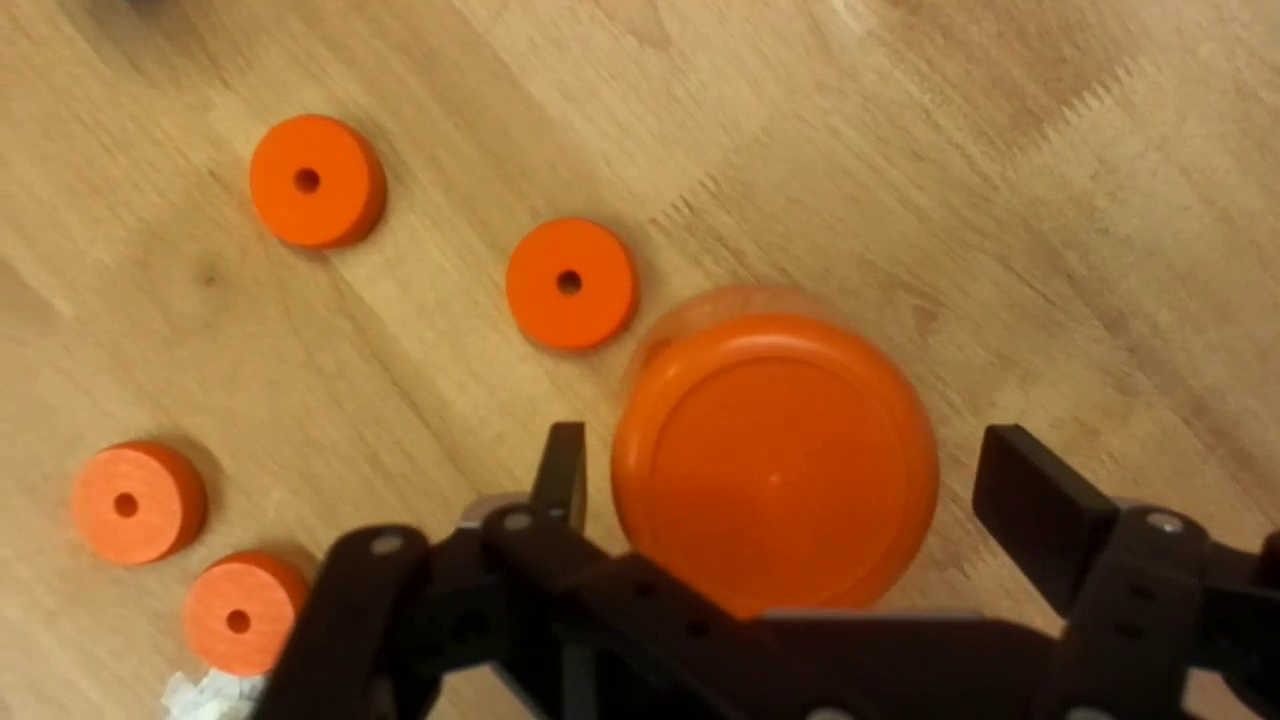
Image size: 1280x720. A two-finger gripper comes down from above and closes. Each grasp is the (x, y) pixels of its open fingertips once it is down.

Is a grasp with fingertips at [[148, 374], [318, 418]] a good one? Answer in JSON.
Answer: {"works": false, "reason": "misses"}

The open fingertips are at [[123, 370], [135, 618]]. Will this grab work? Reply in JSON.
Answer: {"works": true}

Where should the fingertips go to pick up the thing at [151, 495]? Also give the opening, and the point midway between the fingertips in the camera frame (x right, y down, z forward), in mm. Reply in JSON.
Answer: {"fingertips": [[65, 482], [231, 514]], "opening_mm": 55, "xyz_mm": [-152, 42, 226]}

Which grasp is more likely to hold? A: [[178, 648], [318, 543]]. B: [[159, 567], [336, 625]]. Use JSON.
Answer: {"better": "A", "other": "blocked"}

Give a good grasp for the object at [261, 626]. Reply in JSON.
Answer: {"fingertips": [[178, 688], [327, 514]]}

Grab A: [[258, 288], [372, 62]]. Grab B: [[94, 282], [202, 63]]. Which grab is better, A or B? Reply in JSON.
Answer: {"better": "A", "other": "misses"}

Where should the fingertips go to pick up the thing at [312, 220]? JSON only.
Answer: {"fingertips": [[303, 283], [347, 83]]}

